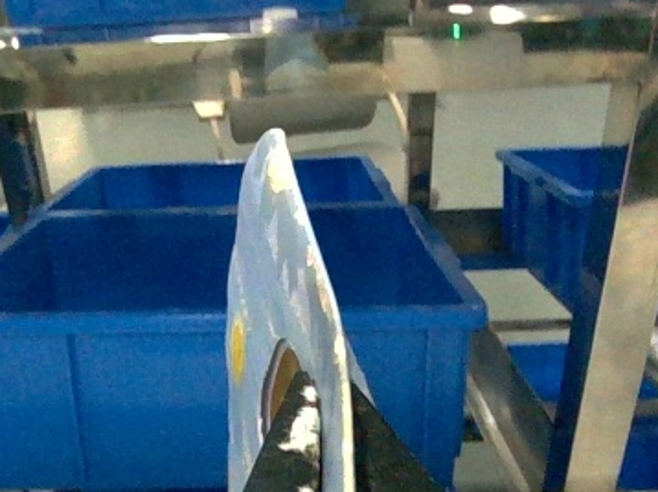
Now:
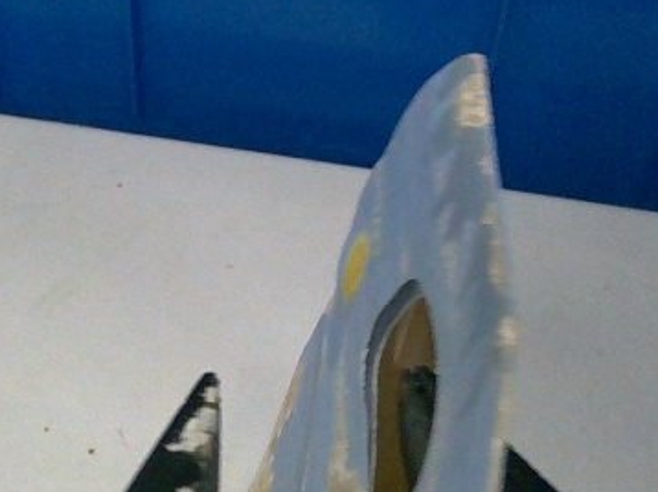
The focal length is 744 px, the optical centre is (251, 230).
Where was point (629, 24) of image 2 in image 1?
[373, 387]
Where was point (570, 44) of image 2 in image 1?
hidden
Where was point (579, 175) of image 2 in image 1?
hidden
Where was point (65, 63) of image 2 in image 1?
[30, 452]
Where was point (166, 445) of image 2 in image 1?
on the gripper
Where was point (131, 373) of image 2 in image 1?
out of view
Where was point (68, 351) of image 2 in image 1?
out of view
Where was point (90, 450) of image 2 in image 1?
out of view
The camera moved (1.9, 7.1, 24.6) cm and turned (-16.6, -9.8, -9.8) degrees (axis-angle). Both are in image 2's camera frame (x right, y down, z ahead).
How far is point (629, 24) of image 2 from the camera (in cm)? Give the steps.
In image 1: (373, 387)
Lens distortion: small
Without the rotation = (373, 387) rotated by (16.6, 9.8, 9.8) degrees = (494, 201)
Shift in y = 201 - 24 = 177 px
Pixels from centre = 201 - 230 = -29 px
Depth = (focal length × move down - pixels from centre × move ahead) / shift = (744 × 7.1 - (-29) × 24.6) / 177 = (5282.4 - (-713.4)) / 177 = 5995.8 / 177 = 33.9 cm
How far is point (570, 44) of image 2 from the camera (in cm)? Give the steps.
In image 1: hidden, so can't triangulate
Depth by eye ≈ 34.4 cm
